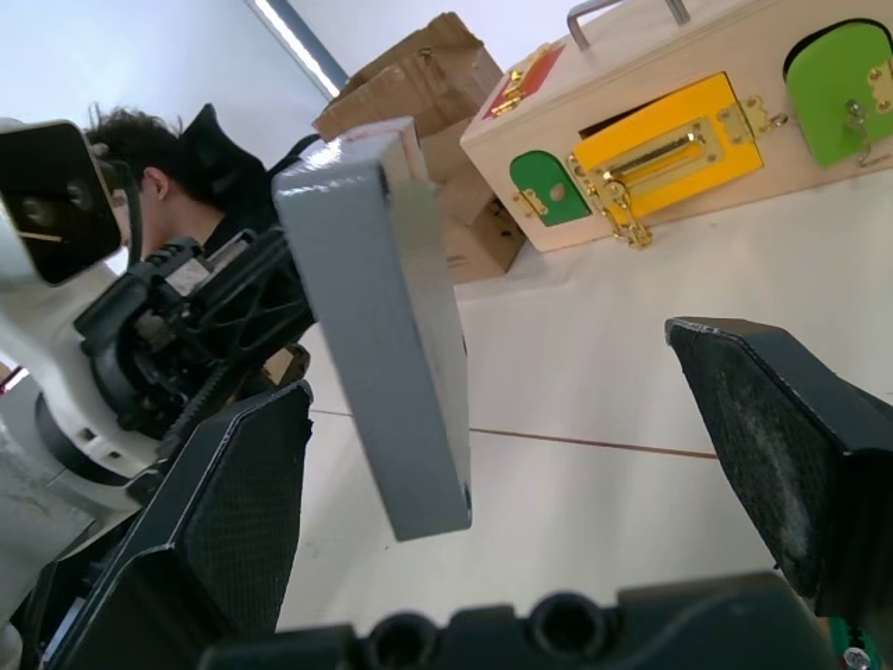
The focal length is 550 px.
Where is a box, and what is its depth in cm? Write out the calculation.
Location: (482, 237)
Opposite edges: (441, 191), (500, 274)
Size in the image = √((500 - 441)² + (274 - 191)²) = 102 px
Real size ≈ 9.4 cm
Distance = focal length · real size / size in the image = 550 · 9.4 / 102 = 50.7 cm
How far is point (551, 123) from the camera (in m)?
0.373
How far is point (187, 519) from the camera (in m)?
0.063
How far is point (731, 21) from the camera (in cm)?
28.7
